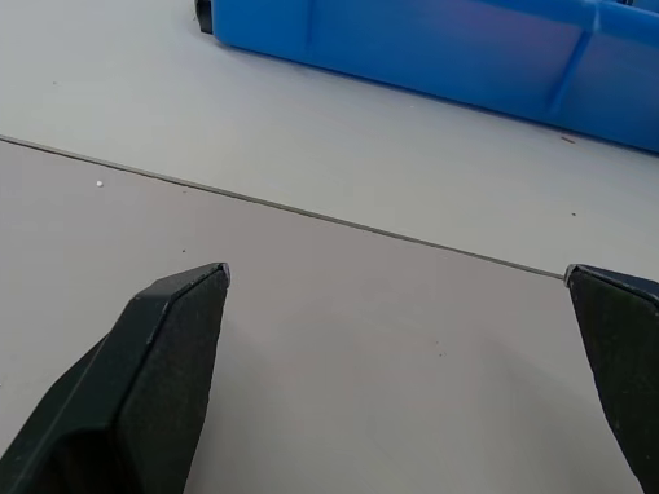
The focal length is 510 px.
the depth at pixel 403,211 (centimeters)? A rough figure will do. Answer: About 17 cm from the camera.
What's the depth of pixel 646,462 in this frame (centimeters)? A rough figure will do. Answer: 7 cm.
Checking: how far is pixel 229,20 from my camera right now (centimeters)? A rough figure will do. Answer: Its depth is about 23 cm.
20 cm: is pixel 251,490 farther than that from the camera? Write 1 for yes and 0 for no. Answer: 0
